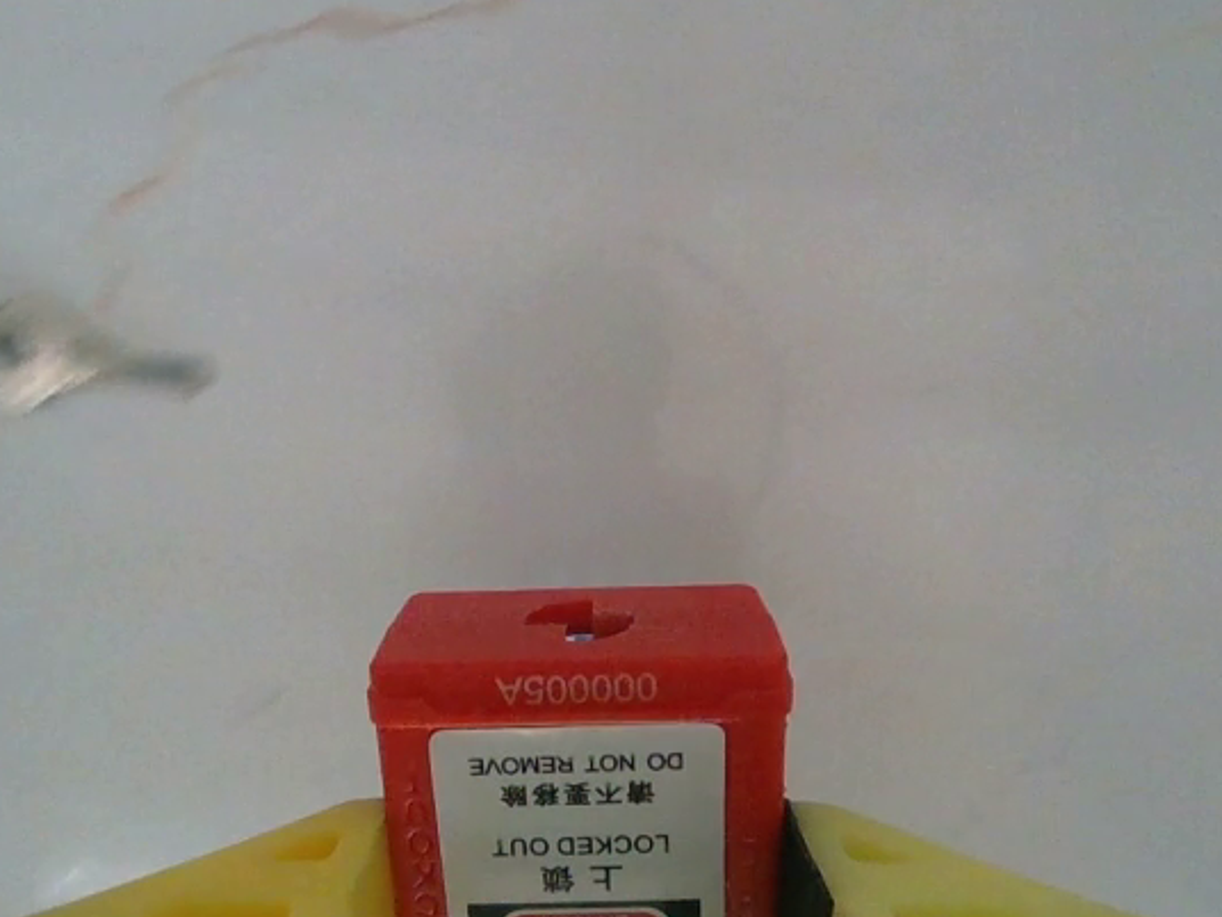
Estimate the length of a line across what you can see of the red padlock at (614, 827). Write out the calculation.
Real size: about 3.7 cm
Edges: (387, 834), (781, 823)
Apparent size = sqrt((781 - 387)^2 + (834 - 823)^2) = 394 px
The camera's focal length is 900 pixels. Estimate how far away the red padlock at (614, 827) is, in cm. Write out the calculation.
Distance from the camera = focal length * real size / apparent size = 900 * 3.7 / 394 = 8.5 cm
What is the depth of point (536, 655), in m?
0.081
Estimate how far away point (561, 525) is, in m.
0.146
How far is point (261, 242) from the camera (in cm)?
13.7
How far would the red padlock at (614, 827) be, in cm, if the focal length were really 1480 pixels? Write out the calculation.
Distance from the camera = focal length * real size / apparent size = 1480 * 3.7 / 394 = 13.9 cm
